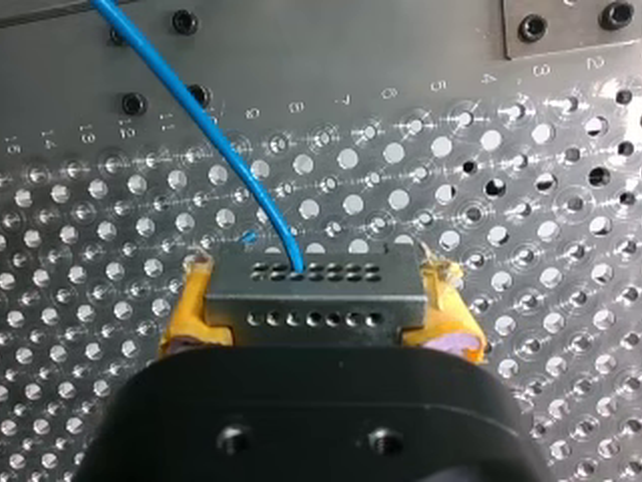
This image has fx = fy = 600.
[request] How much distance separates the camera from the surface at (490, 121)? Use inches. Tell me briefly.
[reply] The estimated depth of the surface at (490, 121) from the camera is 9.9 inches.
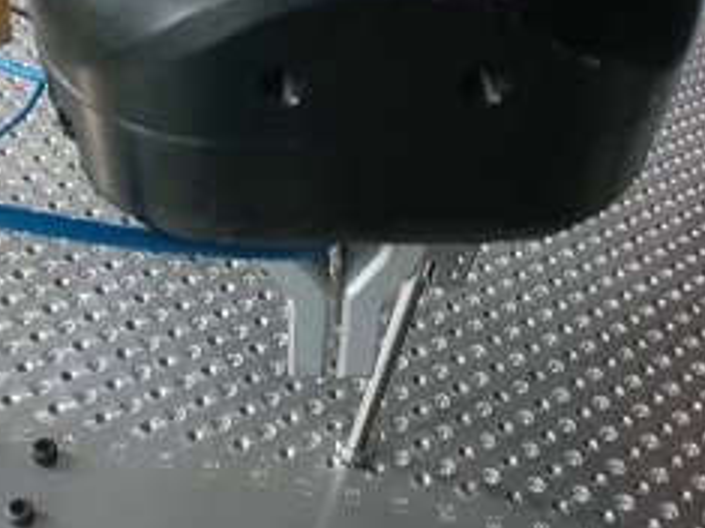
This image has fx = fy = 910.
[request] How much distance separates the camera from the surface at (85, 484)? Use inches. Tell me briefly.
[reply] The estimated depth of the surface at (85, 484) from the camera is 13.8 inches.
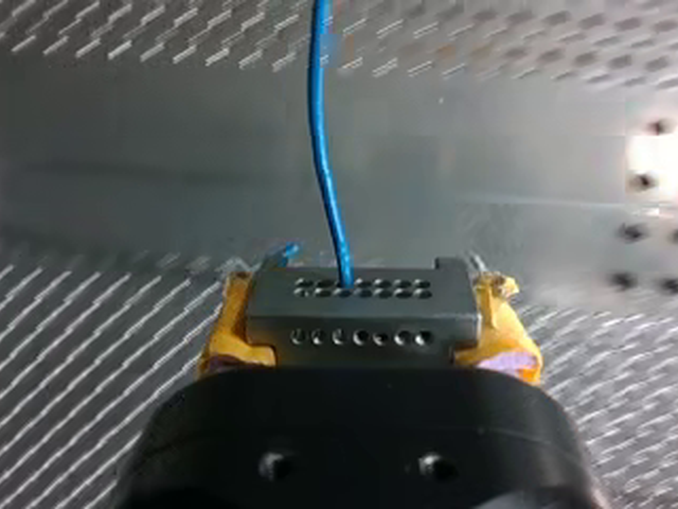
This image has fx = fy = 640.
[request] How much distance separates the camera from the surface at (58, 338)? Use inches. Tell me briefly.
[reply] The estimated depth of the surface at (58, 338) from the camera is 18.6 inches.
